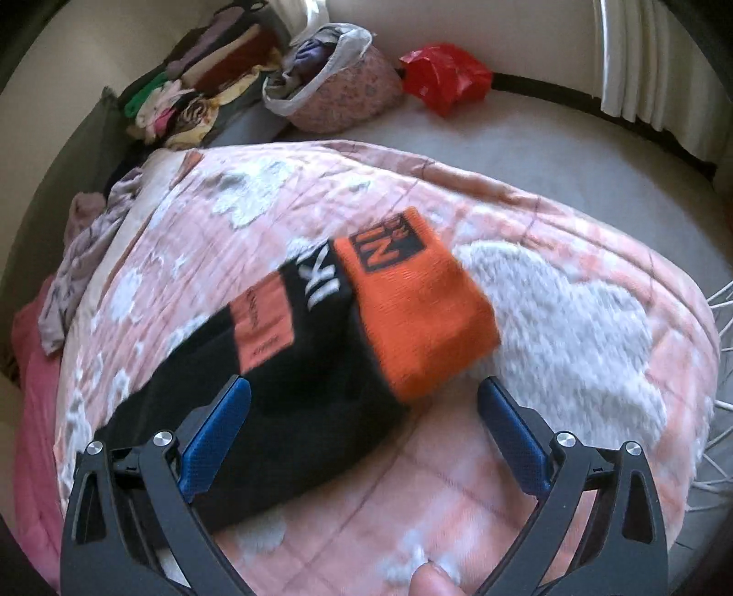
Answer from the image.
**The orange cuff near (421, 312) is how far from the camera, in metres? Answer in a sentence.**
The orange cuff near (421, 312) lies at roughly 0.111 m from the camera.

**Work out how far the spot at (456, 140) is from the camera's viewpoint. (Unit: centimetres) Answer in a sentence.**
The spot at (456, 140) is at a depth of 84.8 cm.

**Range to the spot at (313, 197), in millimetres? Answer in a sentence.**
The distance between the lens and the spot at (313, 197) is 190 mm.

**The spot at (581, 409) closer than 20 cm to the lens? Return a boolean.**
True

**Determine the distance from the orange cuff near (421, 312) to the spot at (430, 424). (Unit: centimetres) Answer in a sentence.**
The straight-line distance between the orange cuff near (421, 312) and the spot at (430, 424) is 4.8 cm.

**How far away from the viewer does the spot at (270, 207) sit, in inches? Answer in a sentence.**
In camera coordinates, the spot at (270, 207) has a depth of 8.2 in.

